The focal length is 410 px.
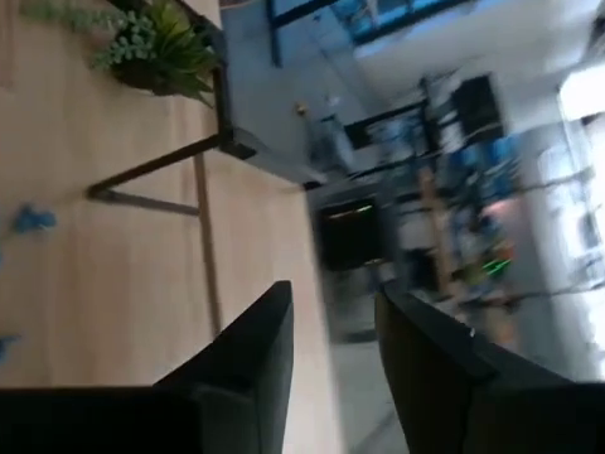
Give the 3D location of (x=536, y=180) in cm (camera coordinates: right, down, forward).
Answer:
(197.6, -38.8, 344.2)

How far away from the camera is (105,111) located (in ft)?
1.474

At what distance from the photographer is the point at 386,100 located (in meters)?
4.327

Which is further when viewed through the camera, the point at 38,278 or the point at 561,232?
the point at 561,232

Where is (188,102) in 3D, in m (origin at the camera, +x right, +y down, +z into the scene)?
(-0.166, -0.180, 0.593)

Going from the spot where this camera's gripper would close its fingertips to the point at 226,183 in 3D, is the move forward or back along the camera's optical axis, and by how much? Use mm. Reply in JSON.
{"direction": "forward", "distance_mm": 259}

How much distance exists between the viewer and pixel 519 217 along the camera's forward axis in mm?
3446

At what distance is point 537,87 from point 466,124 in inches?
50.77

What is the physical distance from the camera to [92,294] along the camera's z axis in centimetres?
38.8

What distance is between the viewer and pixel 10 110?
35.4 cm

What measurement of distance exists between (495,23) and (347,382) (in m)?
3.401

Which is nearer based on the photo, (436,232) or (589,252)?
(436,232)

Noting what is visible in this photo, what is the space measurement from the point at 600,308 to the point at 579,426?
12.970ft

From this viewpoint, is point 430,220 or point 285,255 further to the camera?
point 430,220

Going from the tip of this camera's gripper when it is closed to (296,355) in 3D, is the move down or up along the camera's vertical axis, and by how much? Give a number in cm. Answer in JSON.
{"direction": "down", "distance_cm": 11.2}

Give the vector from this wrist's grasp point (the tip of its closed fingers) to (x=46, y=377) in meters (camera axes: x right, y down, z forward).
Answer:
(-0.221, 0.105, 0.223)

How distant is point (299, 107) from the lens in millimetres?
3342

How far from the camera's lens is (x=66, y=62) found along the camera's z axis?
1.367ft

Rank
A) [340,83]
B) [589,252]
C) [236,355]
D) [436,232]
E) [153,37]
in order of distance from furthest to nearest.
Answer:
1. [340,83]
2. [589,252]
3. [436,232]
4. [153,37]
5. [236,355]

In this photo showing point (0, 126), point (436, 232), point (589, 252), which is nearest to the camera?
point (0, 126)

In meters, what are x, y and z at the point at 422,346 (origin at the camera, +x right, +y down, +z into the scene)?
(0.022, 0.021, 0.073)

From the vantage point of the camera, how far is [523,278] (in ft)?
11.042

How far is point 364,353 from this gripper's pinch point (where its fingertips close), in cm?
354.5

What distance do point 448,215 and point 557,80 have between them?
5.463 ft

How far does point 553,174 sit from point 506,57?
3.918ft

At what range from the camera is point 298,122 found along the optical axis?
3.242 metres

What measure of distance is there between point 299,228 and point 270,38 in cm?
299.3
